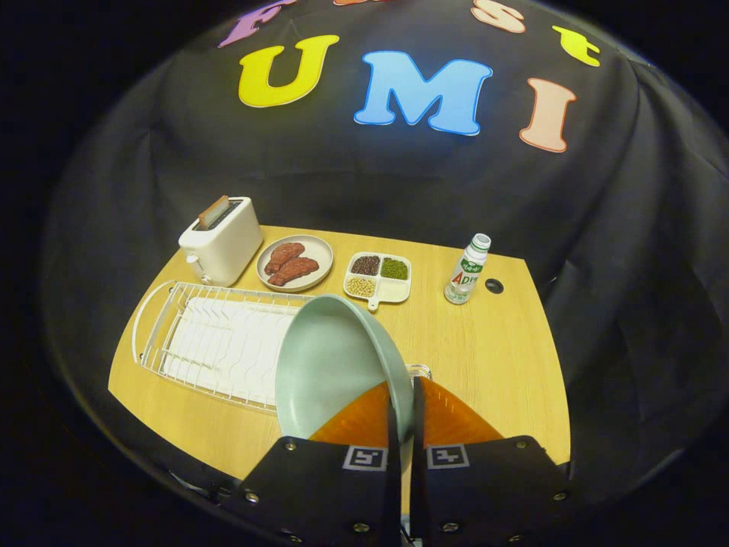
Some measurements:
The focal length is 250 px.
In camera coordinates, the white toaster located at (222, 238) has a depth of 0.48 m.
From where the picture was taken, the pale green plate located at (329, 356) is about 0.21 m away.
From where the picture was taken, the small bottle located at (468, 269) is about 0.44 m away.
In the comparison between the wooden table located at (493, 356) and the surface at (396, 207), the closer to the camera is the wooden table located at (493, 356).
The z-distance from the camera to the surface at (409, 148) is 0.57 m.
